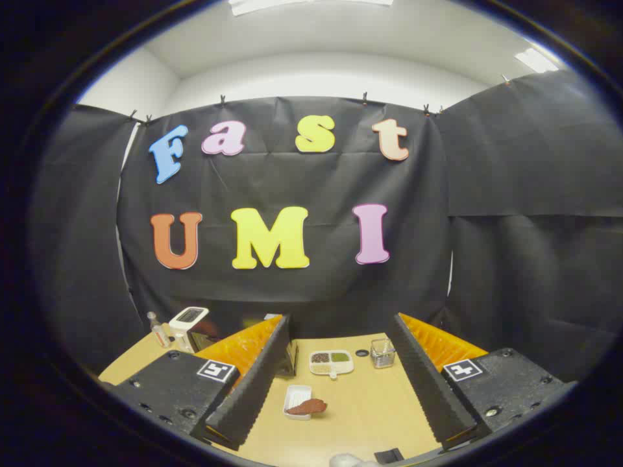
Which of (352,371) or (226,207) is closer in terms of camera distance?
(352,371)

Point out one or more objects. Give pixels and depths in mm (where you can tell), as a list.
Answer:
- white divided tray (331,362): 617 mm
- small wire basket (383,353)
- small white dish (296,393)
- tan table (369,415)
- small bottle (158,329)

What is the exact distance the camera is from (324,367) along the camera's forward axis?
1.944 ft

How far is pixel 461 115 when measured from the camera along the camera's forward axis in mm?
666

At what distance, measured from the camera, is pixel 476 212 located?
0.703 m

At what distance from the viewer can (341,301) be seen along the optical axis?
0.897 meters

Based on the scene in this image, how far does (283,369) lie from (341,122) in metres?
1.234

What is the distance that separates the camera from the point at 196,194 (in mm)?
899

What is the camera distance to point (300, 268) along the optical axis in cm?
91.0

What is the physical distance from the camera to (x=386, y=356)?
560mm

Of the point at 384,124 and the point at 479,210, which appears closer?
the point at 479,210

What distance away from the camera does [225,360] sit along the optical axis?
8.1 centimetres

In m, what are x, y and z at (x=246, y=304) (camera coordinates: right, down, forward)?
(-0.307, 0.368, 0.880)

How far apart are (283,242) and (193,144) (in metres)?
0.793

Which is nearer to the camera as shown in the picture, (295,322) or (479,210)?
(479,210)

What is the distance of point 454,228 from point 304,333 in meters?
0.945

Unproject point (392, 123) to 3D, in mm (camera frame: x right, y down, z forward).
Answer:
(402, -673, 893)

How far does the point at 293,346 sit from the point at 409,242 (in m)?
0.722
